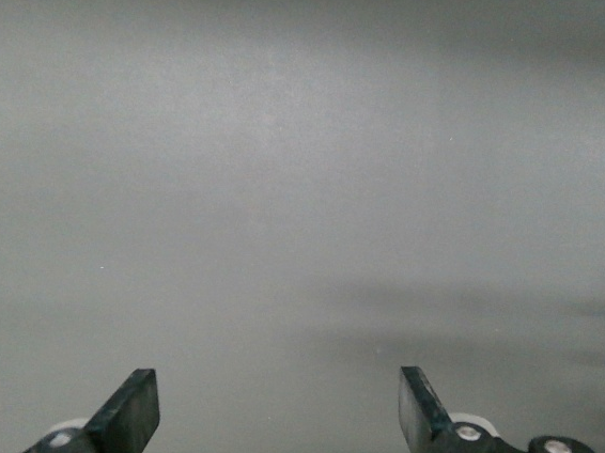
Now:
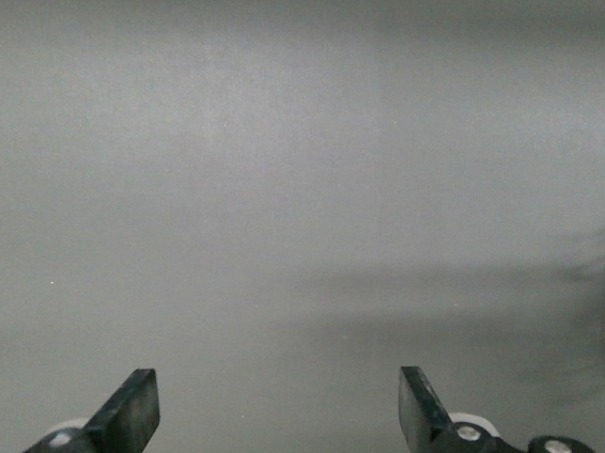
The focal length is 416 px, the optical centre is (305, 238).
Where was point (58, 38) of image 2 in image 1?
[131, 37]
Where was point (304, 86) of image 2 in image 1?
[361, 96]
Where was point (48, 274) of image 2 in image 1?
[99, 259]
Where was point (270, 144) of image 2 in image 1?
[323, 152]
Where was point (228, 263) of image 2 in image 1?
[270, 265]
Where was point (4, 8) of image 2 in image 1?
[86, 7]
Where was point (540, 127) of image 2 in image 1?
[604, 155]
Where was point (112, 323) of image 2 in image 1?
[154, 312]
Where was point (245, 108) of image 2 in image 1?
[301, 114]
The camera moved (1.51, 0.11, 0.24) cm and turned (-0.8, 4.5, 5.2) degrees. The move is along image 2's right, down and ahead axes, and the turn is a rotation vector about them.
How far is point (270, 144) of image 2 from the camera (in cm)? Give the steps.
Same point in image 1: (323, 152)
Lens distortion: small
With the camera's turn undone = (323, 152) rotated by (0.8, -4.5, -5.2) degrees = (282, 146)
Disparity in x = 282 − 270 = 12 px
Pixels from centre = 282 − 305 = -23 px
Depth = (focal length × move right − pixels from centre × move ahead) ÷ disparity = (416 × 1.51 − (-23) × 0.24) ÷ 12 = (628.16 − (-5.52)) ÷ 12 = 633.68 ÷ 12 = 52.8 cm
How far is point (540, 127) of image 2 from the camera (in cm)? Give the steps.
Same point in image 1: (604, 155)
Lens distortion: small
With the camera's turn undone = (604, 155) rotated by (0.8, -4.5, -5.2) degrees = (549, 129)
Disparity in x = 549 − 540 = 9 px, too small to triangulate
Estimated depth ≈ 52.6 cm
